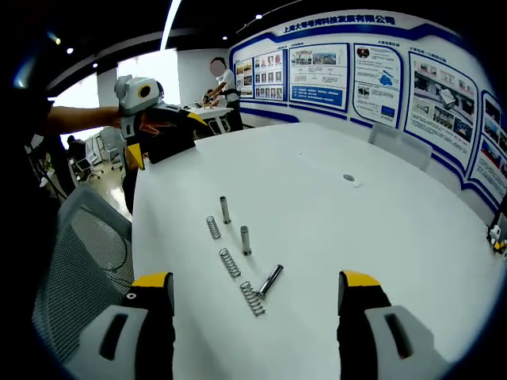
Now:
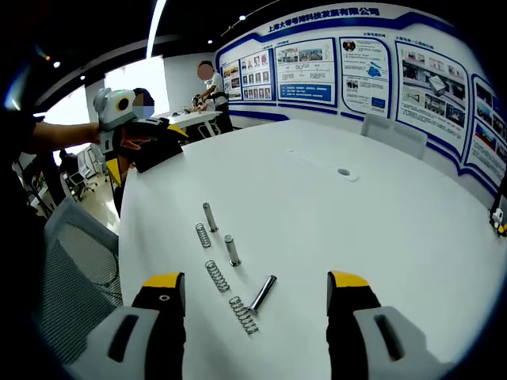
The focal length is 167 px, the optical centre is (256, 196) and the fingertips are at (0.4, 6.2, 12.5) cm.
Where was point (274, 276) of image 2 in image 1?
[281, 265]
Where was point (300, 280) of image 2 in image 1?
[305, 271]
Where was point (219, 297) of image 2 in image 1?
[231, 282]
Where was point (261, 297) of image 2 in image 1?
[268, 283]
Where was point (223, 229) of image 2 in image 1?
[235, 222]
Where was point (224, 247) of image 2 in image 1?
[238, 237]
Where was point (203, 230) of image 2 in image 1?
[213, 222]
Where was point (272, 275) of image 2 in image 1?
[279, 265]
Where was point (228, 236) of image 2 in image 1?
[244, 227]
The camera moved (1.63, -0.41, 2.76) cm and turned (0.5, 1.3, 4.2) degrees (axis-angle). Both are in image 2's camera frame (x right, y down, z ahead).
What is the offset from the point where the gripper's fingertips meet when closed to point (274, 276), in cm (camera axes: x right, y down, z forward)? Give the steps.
In image 1: (281, 265)
Lens distortion: too large to triangulate
Depth by eye ≈ 20.6 cm
Right of the camera ≈ 2.5 cm
Down from the camera ≈ 10.9 cm
Offset = (right, down, depth) - fingertips = (2.5, 10.9, 20.6) - (0.4, 6.2, 12.5) = (2.1, 4.7, 8.1) cm
Would the fingertips close on that exact spot? no
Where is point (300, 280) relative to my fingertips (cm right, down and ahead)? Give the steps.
In image 1: (305, 271)
Lens distortion: too large to triangulate
Depth by eye ≈ 20.4 cm
Right of the camera ≈ 6.1 cm
Down from the camera ≈ 11.7 cm
Offset = (right, down, depth) - fingertips = (6.1, 11.7, 20.4) - (0.4, 6.2, 12.5) = (5.7, 5.5, 7.9) cm
Would the fingertips close on that exact spot? no
